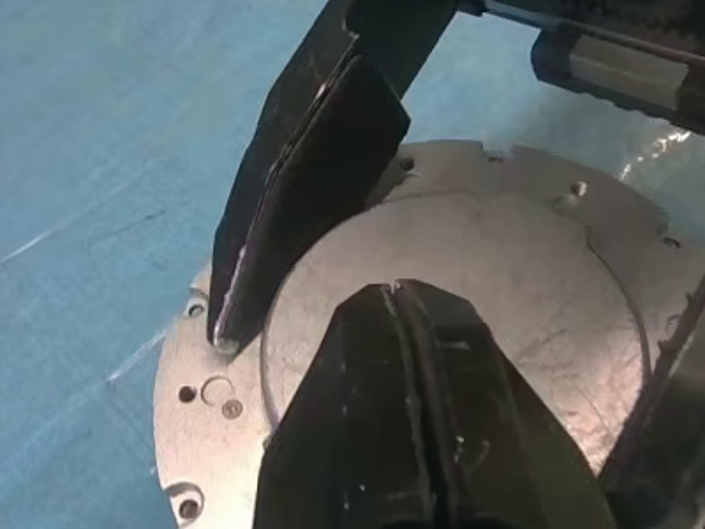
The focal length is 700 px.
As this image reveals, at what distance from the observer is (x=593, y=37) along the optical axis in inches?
4.55

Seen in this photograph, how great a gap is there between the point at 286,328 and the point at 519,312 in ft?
0.12

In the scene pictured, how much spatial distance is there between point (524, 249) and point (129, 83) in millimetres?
187

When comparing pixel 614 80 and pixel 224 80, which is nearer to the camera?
pixel 614 80

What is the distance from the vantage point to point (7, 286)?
0.20m

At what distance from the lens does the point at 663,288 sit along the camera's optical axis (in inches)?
4.20

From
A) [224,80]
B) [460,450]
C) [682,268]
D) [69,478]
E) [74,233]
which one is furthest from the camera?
[224,80]

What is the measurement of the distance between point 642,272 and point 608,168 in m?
0.08

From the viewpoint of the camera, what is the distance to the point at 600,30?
0.372ft

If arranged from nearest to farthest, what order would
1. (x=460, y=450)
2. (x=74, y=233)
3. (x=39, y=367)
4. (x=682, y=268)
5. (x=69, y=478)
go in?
(x=460, y=450) < (x=682, y=268) < (x=69, y=478) < (x=39, y=367) < (x=74, y=233)

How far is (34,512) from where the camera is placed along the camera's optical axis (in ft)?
0.49

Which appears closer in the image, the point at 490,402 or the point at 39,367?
the point at 490,402

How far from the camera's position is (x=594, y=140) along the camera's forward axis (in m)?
0.19

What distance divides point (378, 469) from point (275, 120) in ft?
0.21

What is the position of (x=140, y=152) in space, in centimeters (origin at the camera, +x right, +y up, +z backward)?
(-6.9, 3.6, -22.2)

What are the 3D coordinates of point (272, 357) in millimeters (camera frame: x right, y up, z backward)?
(-13, -15, -110)

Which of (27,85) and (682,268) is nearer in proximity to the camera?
(682,268)

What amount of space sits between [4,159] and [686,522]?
8.99 inches

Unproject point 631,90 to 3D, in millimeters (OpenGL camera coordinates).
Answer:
(46, 28, -115)

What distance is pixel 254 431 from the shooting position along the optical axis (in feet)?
0.36

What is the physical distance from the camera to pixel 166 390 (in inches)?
4.60

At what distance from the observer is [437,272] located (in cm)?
11.2

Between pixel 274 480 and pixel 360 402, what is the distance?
1.1 centimetres
